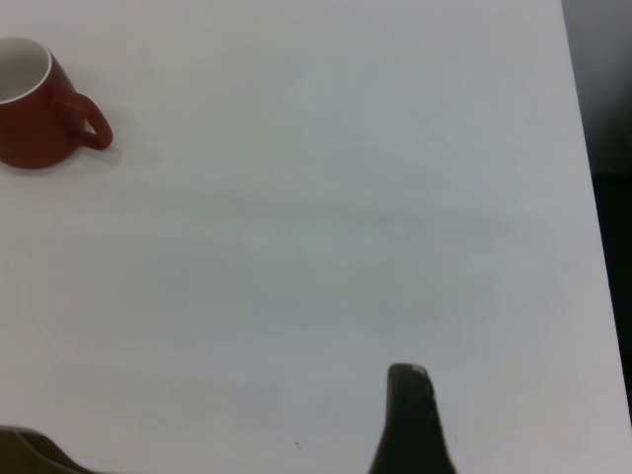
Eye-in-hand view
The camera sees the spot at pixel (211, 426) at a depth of 44.6 centimeters.
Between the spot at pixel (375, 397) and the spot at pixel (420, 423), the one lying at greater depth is the spot at pixel (375, 397).
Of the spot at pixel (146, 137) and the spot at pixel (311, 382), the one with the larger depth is the spot at pixel (146, 137).
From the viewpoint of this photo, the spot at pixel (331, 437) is 44.3 centimeters away.
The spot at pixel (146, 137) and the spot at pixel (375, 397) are 32.1 centimeters apart.
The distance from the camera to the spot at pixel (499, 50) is 63.4 centimeters.
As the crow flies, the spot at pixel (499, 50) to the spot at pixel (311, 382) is 40.4 centimeters.
